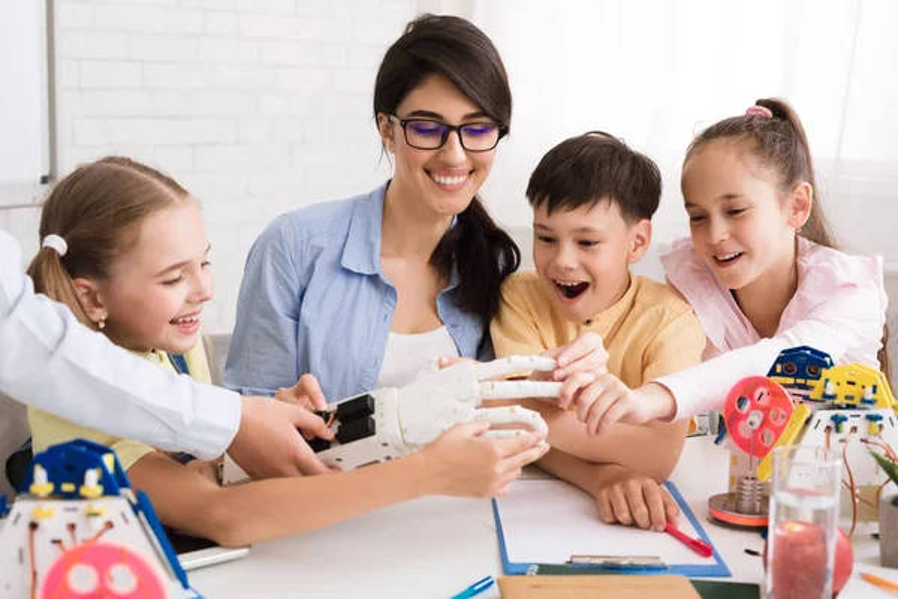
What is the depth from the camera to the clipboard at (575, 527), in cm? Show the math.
Opposite edges: (495, 526), (704, 529)
Physical size across the line of sight ≈ 25.9 cm
Apparent size = √((704 − 495)² + (529 − 526)²) = 209 px
Focal length ≈ 1060 px
Depth = focal length × physical size / apparent size = 1060 × 25.9 / 209 = 131.4 cm
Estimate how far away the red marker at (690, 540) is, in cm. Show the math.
Opposite edges: (666, 524), (712, 555)
Physical size across the line of sight ≈ 6.8 cm
Apparent size = √((712 − 666)² + (555 − 524)²) = 55 px
Depth = focal length × physical size / apparent size = 1060 × 6.8 / 55 = 131.1 cm
